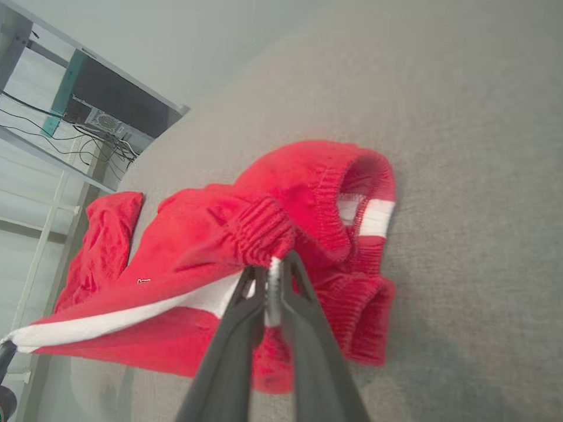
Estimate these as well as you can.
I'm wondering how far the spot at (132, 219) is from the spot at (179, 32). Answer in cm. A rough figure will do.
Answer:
46 cm
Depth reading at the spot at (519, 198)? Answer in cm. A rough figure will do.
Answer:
13 cm
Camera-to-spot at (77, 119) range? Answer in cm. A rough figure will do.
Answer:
114 cm
